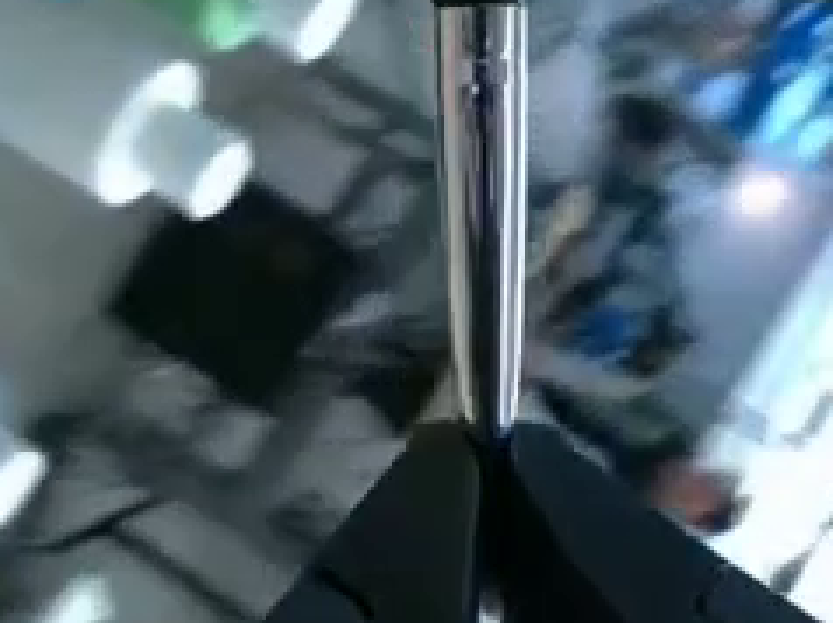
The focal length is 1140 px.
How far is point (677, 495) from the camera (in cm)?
335.2
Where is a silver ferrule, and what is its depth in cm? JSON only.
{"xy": [481, 33], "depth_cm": 9.4}
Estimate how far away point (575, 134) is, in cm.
359.8
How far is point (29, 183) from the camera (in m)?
2.193
